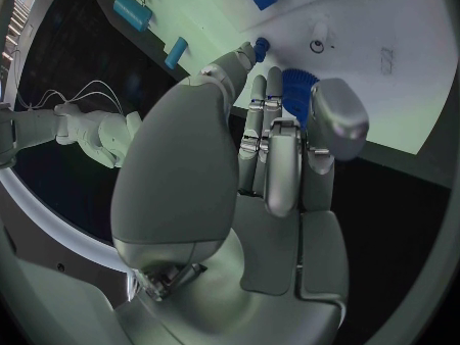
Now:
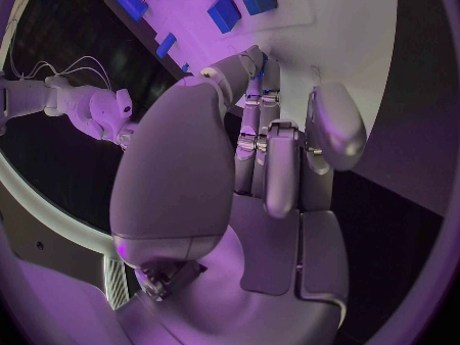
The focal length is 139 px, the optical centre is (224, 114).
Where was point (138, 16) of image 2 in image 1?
[141, 26]
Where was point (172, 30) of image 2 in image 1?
[181, 33]
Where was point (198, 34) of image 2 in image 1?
[216, 31]
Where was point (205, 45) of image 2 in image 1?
[226, 44]
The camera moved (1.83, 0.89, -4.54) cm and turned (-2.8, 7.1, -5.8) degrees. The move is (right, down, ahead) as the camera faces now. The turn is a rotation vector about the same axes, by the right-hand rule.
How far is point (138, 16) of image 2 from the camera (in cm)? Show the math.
Same point in image 1: (141, 26)
Lens distortion: too large to triangulate
Estimated depth ≈ 20.0 cm
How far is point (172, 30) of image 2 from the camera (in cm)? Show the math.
Same point in image 1: (181, 33)
Lens distortion: too large to triangulate
Estimated depth ≈ 22.0 cm
